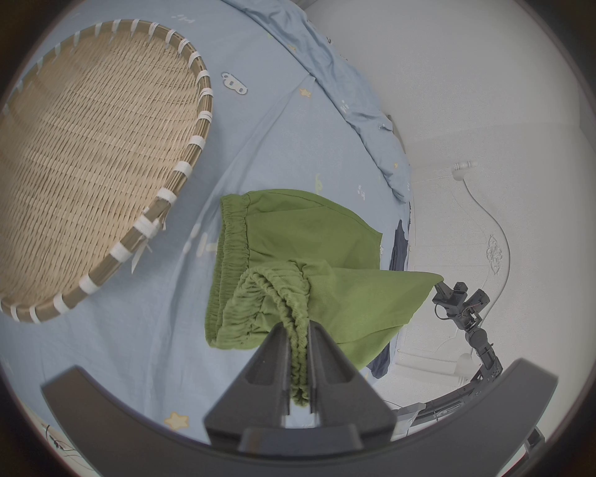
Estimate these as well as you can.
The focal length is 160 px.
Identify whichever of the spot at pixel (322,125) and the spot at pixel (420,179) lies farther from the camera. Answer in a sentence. My answer is the spot at pixel (420,179).
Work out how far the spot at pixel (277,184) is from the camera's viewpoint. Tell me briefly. About 9.3 inches.
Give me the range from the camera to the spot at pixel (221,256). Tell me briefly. Looks like 6.5 inches.
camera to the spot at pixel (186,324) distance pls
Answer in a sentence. That's 5.5 inches.
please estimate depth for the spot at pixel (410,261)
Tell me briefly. Around 36.2 inches.
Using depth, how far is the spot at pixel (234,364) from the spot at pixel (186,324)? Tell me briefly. Roughly 3.4 inches in a straight line.
